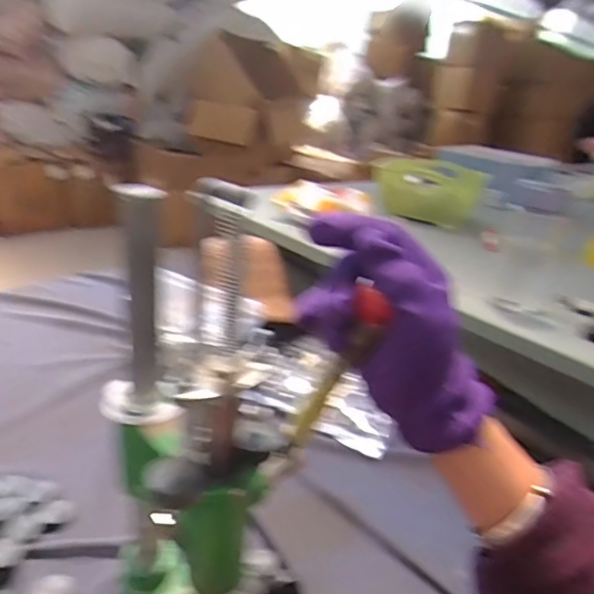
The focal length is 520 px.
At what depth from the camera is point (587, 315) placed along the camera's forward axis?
73.4 centimetres

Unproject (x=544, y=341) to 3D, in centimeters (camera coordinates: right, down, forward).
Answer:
(30.8, 5.6, 65.3)

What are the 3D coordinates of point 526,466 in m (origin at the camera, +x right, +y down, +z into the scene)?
(0.138, 0.102, 0.316)

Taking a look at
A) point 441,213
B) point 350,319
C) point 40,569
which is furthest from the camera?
point 441,213

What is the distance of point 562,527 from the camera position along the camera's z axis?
294mm

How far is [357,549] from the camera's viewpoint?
557 millimetres

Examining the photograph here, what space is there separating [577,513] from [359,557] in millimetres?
304

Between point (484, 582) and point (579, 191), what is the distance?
6.599 ft

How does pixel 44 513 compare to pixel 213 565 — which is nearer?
pixel 213 565

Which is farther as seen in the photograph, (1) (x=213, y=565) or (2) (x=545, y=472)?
(1) (x=213, y=565)

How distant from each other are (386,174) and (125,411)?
37.69 inches

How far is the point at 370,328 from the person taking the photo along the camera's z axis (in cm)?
30.7

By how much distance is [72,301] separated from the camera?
3.186 feet

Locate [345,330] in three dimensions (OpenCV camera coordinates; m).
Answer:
(0.030, 0.020, 0.320)

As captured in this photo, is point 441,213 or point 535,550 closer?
point 535,550

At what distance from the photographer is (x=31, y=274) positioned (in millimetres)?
2544

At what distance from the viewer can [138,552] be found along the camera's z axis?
477mm

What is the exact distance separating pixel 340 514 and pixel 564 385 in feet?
1.085

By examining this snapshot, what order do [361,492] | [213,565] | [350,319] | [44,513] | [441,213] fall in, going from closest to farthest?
1. [350,319]
2. [213,565]
3. [44,513]
4. [361,492]
5. [441,213]

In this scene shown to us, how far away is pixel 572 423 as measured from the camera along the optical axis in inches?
30.04

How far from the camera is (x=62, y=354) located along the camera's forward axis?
814mm

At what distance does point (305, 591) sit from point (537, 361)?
39.2 cm

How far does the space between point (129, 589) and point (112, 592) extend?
39 millimetres
